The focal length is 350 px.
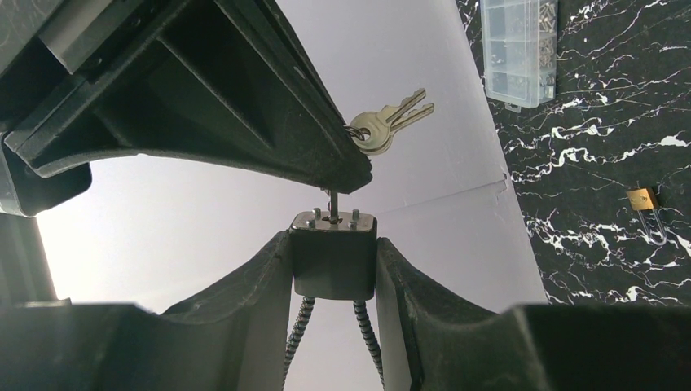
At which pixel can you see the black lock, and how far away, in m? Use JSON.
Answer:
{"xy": [332, 276], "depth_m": 0.135}

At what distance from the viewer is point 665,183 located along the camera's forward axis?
0.410 meters

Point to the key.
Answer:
(332, 203)

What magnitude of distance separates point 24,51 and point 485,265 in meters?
0.802

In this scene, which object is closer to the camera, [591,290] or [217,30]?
[217,30]

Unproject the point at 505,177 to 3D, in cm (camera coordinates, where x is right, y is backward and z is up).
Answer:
(36.2, -76.4, 4.5)

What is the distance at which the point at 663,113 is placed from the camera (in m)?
0.389

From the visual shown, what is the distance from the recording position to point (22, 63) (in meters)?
0.099

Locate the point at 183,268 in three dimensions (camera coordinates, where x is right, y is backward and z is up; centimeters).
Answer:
(-32.6, -73.5, -14.6)

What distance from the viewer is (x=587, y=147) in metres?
0.509

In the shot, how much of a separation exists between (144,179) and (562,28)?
2.604 feet

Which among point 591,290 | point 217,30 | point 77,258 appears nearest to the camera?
point 217,30

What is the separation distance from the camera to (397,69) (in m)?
0.773

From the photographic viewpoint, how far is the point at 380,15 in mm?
776

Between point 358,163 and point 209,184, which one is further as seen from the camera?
point 209,184

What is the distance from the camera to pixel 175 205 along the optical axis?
74.0 centimetres

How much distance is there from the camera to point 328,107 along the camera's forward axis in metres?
0.116

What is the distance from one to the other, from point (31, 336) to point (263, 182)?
729 mm

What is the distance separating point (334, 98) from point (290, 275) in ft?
2.244
